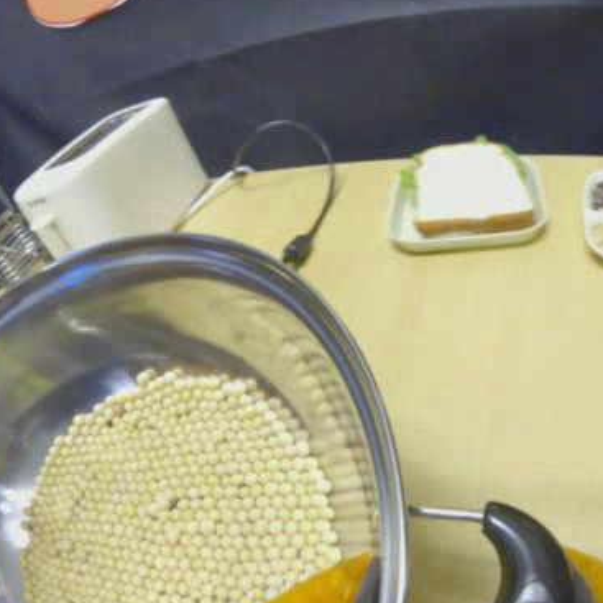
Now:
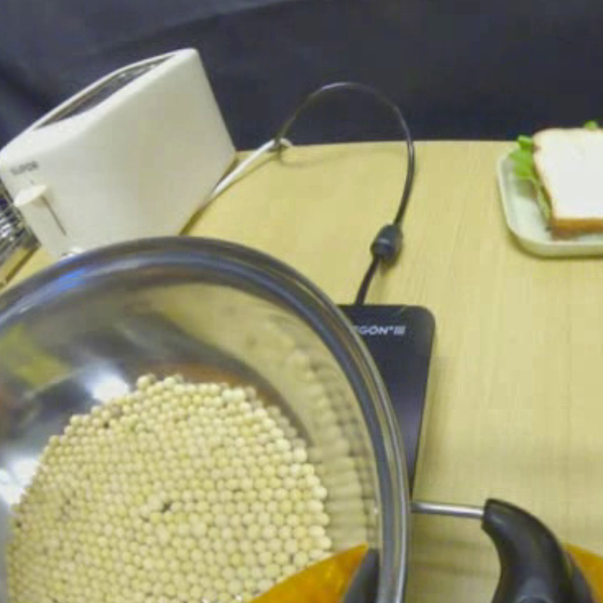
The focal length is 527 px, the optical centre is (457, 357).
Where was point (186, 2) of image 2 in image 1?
[166, 51]
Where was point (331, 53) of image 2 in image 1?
[282, 91]
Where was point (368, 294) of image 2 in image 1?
hidden
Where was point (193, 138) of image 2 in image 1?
[170, 172]
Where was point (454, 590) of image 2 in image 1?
hidden
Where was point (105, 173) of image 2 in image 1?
[101, 204]
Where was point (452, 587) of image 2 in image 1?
hidden
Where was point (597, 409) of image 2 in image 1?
[419, 364]
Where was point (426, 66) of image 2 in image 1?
[359, 97]
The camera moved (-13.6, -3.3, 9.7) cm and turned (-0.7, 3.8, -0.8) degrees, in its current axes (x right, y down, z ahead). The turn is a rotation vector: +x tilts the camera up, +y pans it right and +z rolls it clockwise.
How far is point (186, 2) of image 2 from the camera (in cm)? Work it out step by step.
Match in image 1: (166, 51)
Lens distortion: too large to triangulate
Depth: about 43.6 cm
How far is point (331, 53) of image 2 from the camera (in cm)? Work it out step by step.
Match in image 1: (282, 91)
Lens distortion: too large to triangulate
Depth: about 51.7 cm
